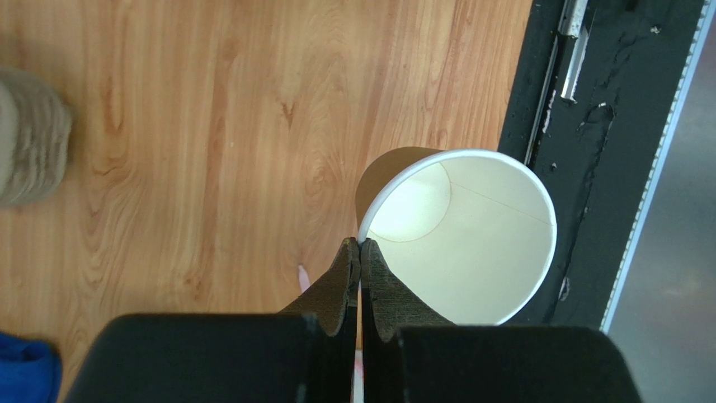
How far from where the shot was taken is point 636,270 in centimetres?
37.9

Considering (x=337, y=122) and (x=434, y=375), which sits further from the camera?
(x=337, y=122)

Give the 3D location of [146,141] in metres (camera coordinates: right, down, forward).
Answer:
(-0.203, -0.059, 0.337)

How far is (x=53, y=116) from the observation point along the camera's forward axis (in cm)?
27.7

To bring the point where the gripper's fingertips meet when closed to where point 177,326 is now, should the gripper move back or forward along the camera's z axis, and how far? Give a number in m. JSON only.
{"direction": "back", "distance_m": 0.116}

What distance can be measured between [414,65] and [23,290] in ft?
1.45

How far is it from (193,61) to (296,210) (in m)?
0.16

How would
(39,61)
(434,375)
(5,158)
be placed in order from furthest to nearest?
(39,61) > (5,158) > (434,375)

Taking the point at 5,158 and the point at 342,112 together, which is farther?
the point at 342,112

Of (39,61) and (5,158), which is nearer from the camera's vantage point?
(5,158)

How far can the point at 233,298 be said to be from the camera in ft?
1.22

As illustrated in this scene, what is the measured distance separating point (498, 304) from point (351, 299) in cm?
10.7

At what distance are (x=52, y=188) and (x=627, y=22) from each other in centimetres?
52.5

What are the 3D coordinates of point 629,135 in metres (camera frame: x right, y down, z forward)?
(0.259, -0.068, 0.350)

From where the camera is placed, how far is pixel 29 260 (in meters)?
0.35

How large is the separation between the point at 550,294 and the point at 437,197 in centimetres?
24.8

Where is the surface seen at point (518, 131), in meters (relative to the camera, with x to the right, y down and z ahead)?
(0.151, -0.071, 0.352)

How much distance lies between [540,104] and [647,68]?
0.336ft

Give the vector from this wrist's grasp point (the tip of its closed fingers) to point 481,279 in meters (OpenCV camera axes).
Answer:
(0.059, 0.018, 0.031)

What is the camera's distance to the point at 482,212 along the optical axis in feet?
0.62

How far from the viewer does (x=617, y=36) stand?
13.11 inches

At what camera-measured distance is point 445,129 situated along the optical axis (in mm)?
347

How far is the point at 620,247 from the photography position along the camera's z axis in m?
0.37

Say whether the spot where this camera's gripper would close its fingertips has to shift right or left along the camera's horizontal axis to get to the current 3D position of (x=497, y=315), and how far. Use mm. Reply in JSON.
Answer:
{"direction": "right", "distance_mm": 62}

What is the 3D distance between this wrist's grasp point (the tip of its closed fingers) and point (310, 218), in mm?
215

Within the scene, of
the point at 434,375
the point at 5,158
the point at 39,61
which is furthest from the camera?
the point at 39,61

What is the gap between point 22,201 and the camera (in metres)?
0.28
